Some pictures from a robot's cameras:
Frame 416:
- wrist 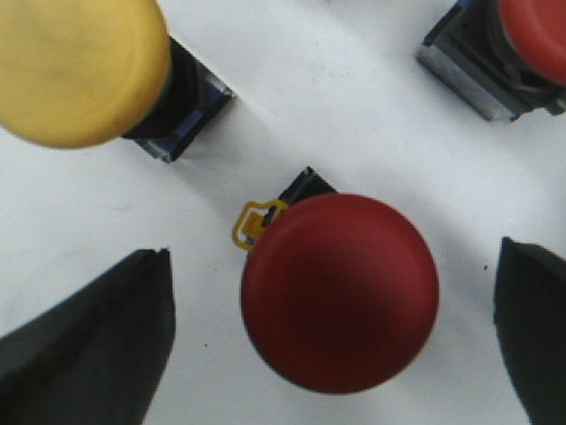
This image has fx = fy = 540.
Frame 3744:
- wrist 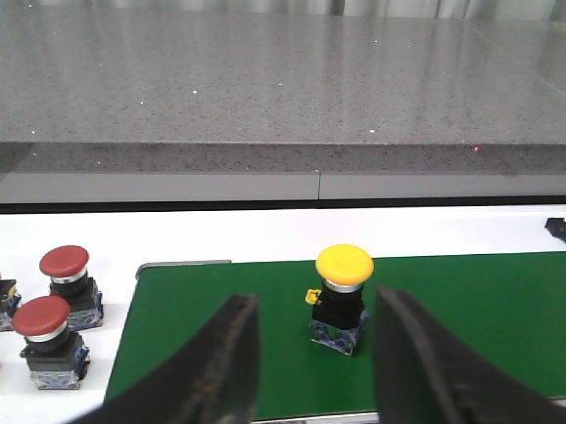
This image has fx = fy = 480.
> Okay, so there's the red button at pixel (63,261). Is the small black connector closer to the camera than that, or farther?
farther
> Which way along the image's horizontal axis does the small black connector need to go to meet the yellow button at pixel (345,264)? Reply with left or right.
left
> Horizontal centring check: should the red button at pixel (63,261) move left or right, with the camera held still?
right
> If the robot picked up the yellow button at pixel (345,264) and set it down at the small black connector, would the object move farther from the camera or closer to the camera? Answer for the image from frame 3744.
farther
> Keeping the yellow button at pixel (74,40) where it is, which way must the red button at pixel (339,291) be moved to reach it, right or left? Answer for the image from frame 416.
left
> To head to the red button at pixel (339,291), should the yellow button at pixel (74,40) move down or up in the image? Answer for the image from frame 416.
down
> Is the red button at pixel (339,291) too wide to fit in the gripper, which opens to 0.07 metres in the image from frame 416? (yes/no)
No
